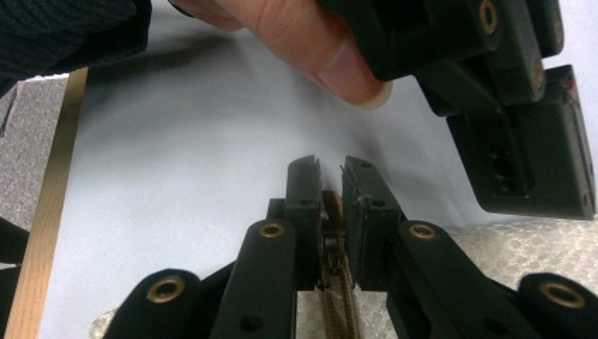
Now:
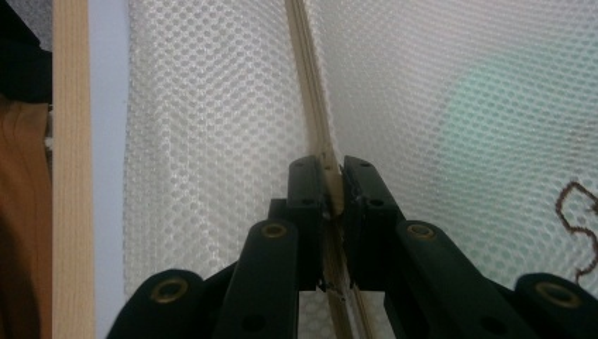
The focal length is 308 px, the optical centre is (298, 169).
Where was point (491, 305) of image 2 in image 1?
on the gripper
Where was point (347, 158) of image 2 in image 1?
on the gripper
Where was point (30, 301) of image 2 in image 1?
out of view
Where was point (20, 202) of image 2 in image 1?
out of view
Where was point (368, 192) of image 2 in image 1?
on the gripper
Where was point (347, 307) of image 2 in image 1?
moved
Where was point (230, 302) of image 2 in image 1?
on the gripper
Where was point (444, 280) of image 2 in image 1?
on the gripper
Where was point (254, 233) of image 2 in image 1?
on the gripper
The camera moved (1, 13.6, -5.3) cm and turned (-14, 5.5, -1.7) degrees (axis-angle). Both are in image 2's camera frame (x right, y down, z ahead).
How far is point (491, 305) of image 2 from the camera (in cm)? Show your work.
Same point in image 1: it moves with the camera, so can't triangulate
Depth ≈ 4.9 cm
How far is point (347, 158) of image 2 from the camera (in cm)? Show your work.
Same point in image 1: it moves with the camera, so can't triangulate
Depth ≈ 10.0 cm
